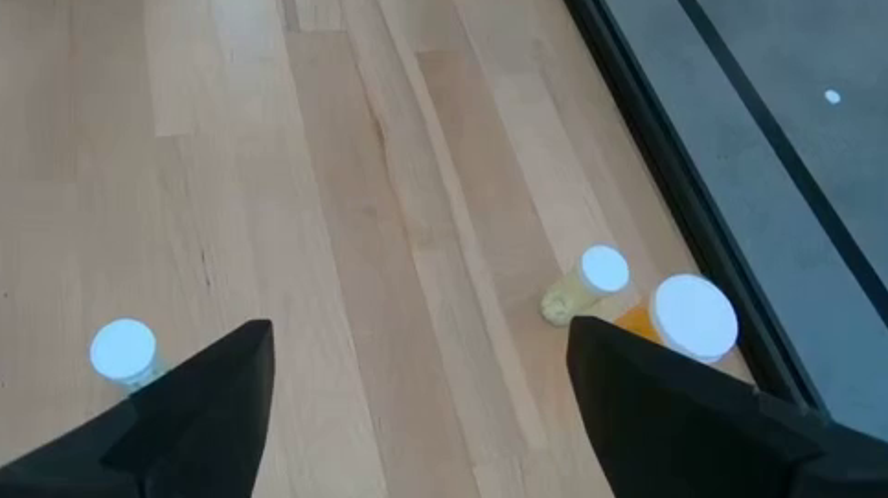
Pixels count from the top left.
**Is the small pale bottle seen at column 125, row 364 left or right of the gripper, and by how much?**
Left by 11.9 cm.

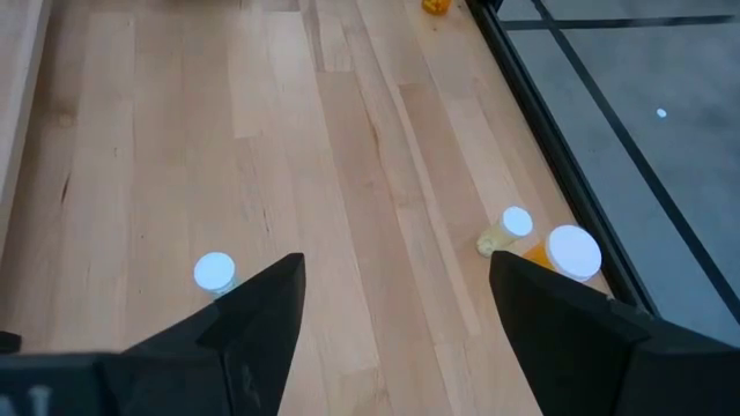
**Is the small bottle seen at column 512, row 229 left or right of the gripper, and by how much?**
Right by 10.8 cm.

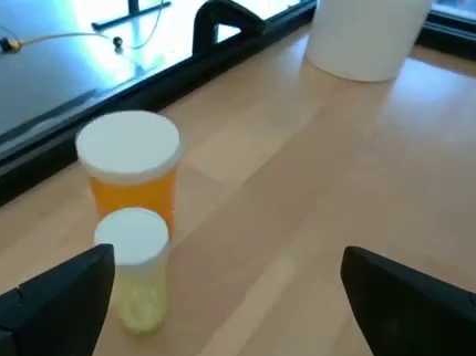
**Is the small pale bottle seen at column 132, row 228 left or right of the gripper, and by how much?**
Left by 3.3 cm.

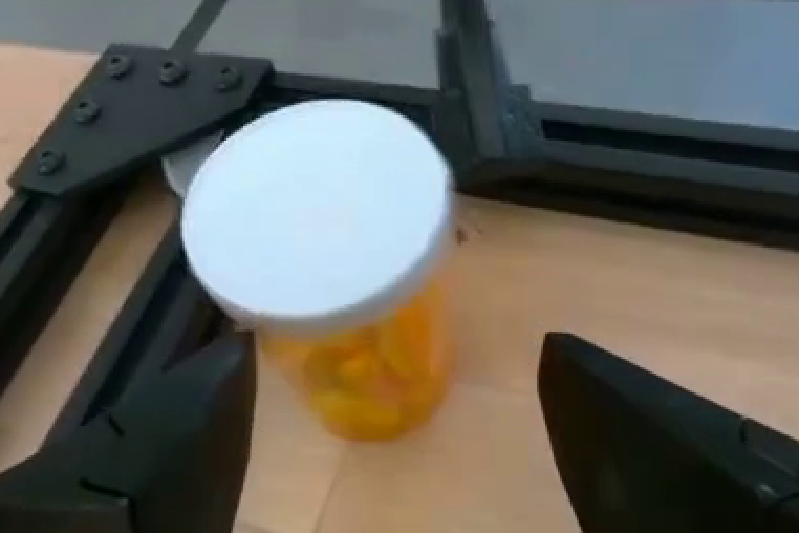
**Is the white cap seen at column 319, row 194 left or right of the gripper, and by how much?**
Left by 1.2 cm.

